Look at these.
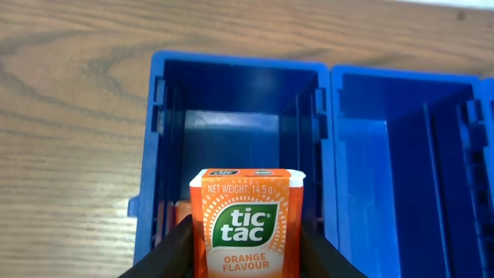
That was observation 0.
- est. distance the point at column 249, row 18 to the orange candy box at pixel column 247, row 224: 213 mm.
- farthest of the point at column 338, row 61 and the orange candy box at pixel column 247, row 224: The point at column 338, row 61.
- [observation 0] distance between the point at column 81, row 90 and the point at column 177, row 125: 97 mm.
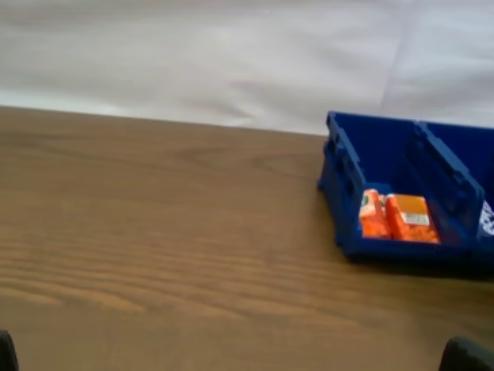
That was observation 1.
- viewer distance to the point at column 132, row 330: 291 mm.
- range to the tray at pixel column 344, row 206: 394 mm.
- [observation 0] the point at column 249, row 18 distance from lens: 236 mm.
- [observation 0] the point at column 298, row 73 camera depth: 148 mm.
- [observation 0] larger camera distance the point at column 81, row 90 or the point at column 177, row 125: The point at column 81, row 90.
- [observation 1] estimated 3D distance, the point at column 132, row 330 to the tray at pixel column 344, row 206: 209 mm.
